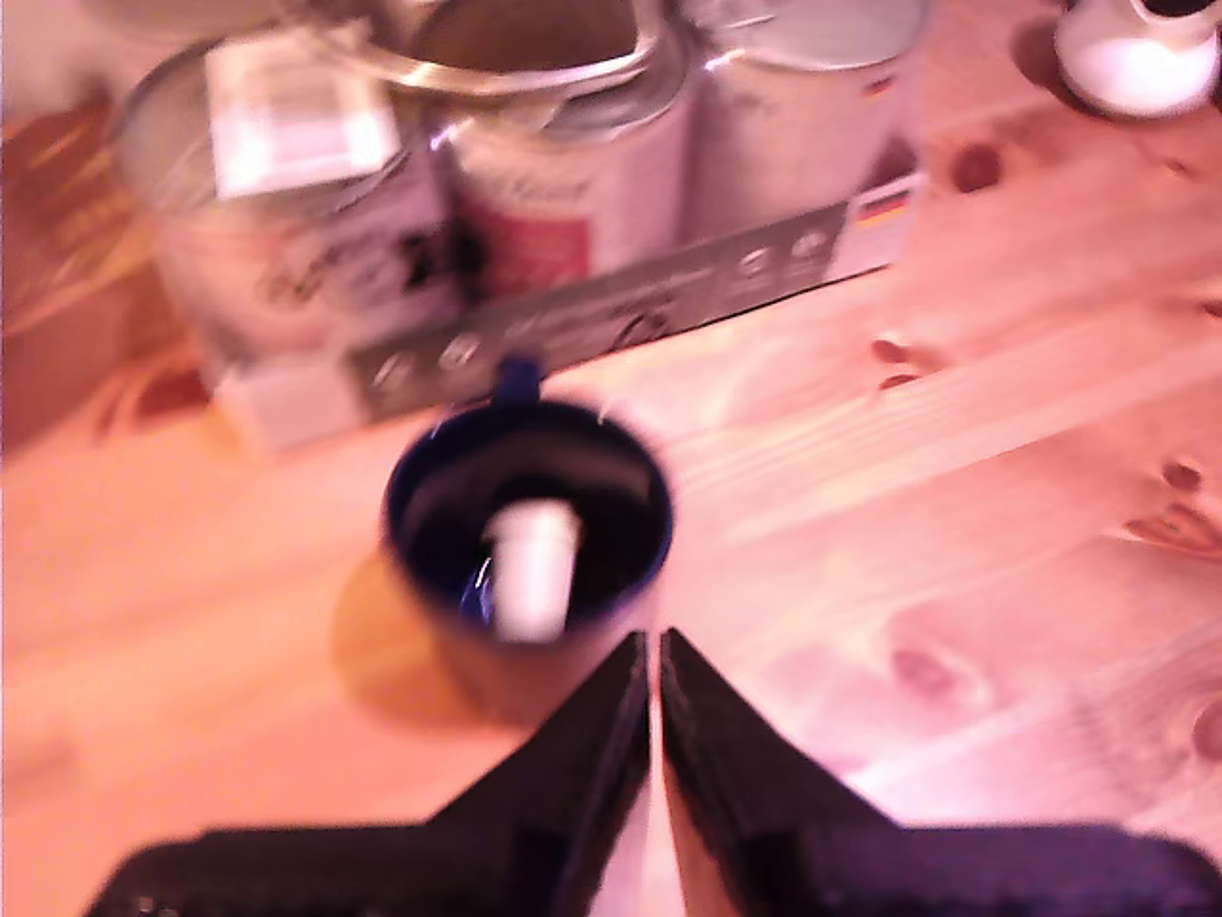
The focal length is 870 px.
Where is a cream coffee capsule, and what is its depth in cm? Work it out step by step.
Pixel: (529, 570)
Edges: (491, 571), (573, 571)
Apparent span = 573 − 491 = 82 px
Actual span ≈ 3.0 cm
Depth = focal length × actual span ÷ apparent span = 870 × 3.0 ÷ 82 = 31.8 cm
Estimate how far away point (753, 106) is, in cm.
32.3
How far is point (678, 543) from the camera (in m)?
0.340
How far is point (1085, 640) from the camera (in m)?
0.321
